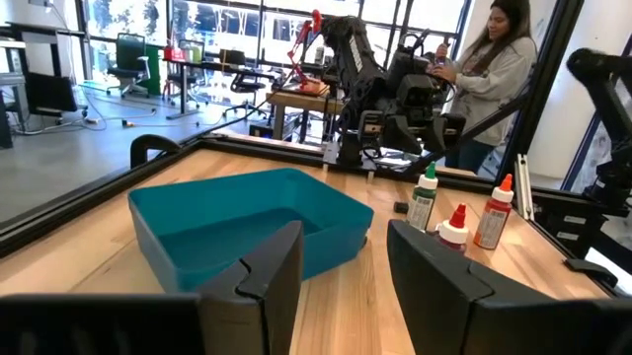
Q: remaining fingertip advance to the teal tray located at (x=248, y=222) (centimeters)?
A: 32.6 cm
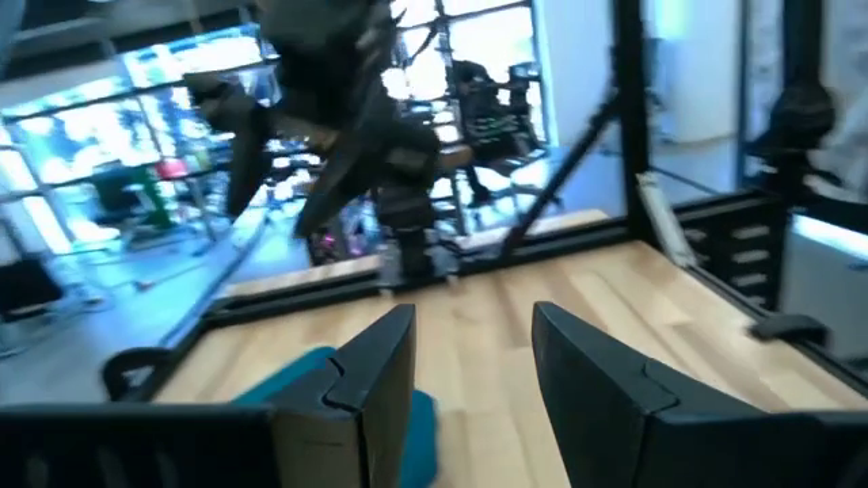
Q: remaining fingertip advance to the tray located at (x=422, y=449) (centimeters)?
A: 16.7 cm
